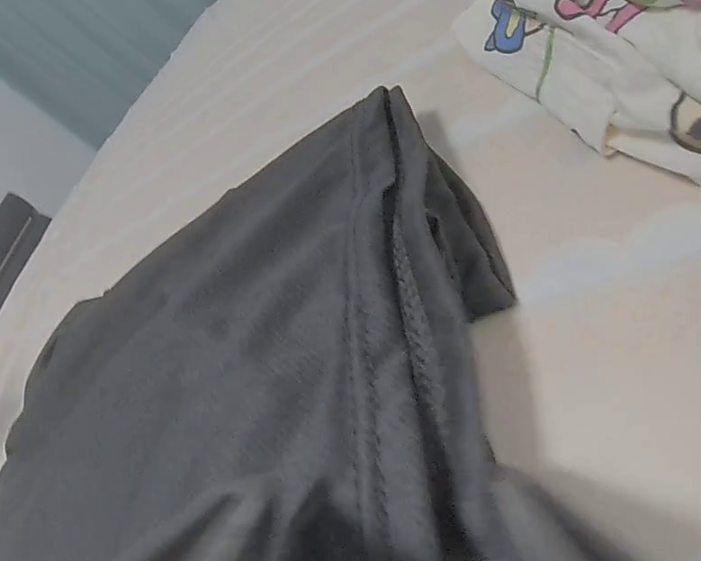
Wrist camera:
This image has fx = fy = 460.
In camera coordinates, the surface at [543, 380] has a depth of 108 millimetres.
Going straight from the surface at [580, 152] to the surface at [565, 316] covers 56 millimetres.
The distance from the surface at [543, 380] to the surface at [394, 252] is 55 millimetres.
